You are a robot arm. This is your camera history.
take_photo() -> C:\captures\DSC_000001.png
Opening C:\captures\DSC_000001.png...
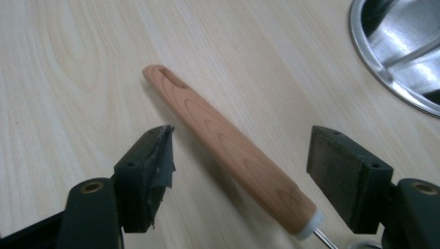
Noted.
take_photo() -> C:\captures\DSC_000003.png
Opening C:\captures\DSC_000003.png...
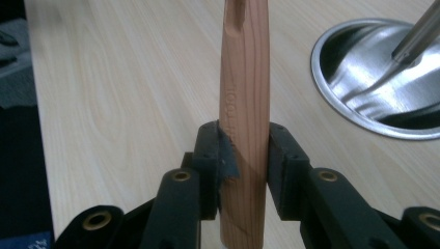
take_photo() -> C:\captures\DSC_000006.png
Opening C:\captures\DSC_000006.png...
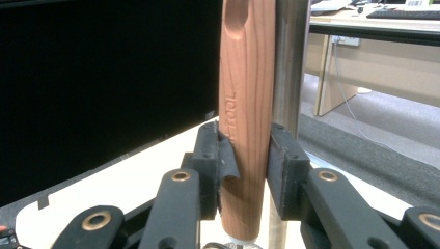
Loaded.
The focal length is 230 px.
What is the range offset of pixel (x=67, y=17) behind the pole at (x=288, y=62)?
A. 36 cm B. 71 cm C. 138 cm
A
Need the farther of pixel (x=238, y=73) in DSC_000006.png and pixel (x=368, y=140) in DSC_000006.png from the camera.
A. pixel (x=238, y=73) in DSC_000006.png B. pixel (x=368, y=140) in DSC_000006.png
B
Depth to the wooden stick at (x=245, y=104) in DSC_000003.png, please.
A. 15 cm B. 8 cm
B
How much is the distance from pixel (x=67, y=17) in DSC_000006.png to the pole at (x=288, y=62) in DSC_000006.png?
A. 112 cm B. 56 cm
B
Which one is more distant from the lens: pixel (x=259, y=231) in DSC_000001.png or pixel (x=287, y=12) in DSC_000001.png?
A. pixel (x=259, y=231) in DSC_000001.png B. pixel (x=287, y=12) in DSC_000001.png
B
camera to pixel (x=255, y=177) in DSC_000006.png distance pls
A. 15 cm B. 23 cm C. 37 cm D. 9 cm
D
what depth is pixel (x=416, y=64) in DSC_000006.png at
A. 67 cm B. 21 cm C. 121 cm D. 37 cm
C
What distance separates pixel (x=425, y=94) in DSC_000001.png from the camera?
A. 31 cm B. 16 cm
B
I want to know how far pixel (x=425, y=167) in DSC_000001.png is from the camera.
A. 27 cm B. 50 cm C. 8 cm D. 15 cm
D
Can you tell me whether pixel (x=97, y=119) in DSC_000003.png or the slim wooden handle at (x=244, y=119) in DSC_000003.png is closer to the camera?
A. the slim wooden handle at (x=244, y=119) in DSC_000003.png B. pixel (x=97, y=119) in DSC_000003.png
A
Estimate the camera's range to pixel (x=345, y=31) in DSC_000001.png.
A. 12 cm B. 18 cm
B
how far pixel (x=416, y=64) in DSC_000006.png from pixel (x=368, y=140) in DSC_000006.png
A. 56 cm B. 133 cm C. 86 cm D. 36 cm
A
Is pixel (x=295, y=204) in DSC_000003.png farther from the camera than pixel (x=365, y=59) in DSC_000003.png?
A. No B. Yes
A
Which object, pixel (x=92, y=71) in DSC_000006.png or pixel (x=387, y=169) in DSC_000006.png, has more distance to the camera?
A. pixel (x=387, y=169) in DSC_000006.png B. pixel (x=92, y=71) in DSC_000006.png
A
